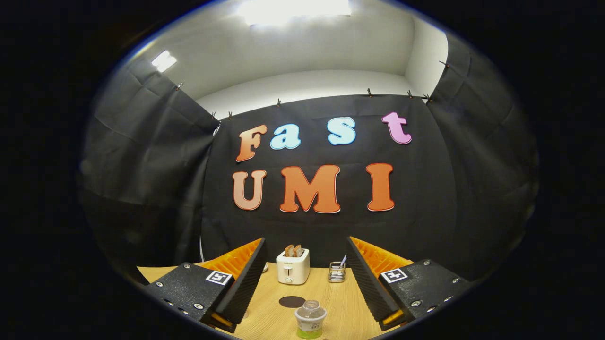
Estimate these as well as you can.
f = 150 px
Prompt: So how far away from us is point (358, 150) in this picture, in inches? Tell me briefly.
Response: Close to 33.5 in.

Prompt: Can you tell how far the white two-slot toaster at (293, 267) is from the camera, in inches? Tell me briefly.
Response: The camera is 20.3 in from the white two-slot toaster at (293, 267).

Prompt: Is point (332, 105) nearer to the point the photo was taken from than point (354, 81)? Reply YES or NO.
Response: YES

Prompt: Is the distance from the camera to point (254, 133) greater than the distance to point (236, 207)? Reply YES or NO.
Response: YES

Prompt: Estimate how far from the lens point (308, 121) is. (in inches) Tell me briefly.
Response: Point (308, 121) sits about 41.1 in away.

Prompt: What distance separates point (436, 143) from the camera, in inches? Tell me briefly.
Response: I'd say 28.4 in.

